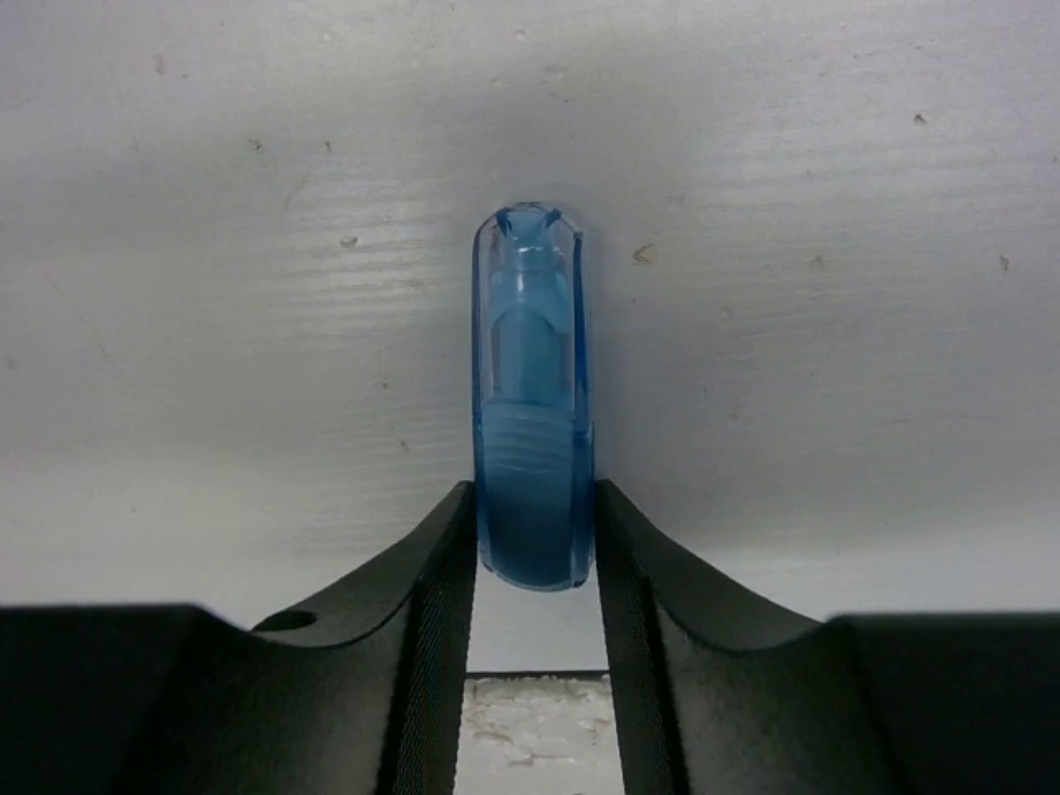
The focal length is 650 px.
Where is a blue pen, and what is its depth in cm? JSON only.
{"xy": [532, 393], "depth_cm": 12.4}
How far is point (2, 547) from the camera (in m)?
0.177
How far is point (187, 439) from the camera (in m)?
0.154
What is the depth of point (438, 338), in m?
0.135
